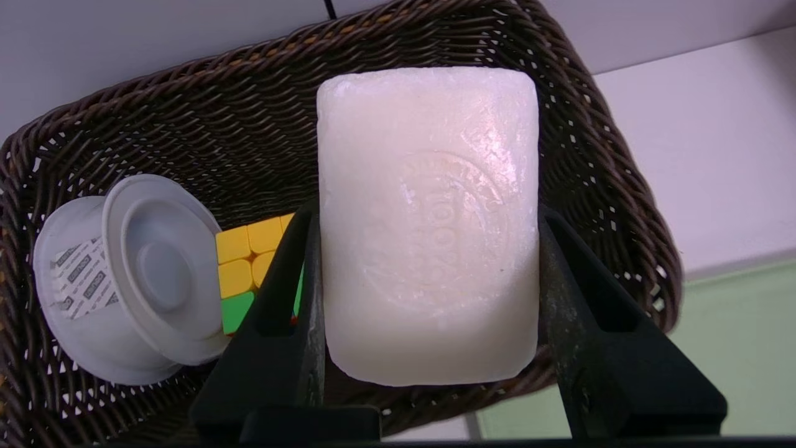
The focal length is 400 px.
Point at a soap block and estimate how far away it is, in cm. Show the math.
Location: (429, 229)
Edges: (426, 68), (433, 385)
Size in the image = sqrt((433 - 426)^2 + (385 - 68)^2) = 317 px
True size: about 8.8 cm
Distance = focal length * true size / size in the image = 400 * 8.8 / 317 = 11.1 cm
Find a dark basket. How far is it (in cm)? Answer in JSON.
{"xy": [597, 155], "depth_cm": 18.0}
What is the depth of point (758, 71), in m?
0.299
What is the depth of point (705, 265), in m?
0.251
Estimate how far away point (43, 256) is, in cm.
18.1
